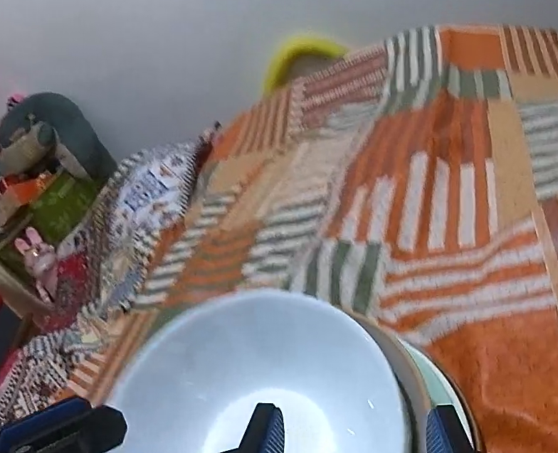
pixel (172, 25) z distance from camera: 151.1 cm
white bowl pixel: (317, 433)
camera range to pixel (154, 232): 82.8 cm
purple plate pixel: no purple plate visible
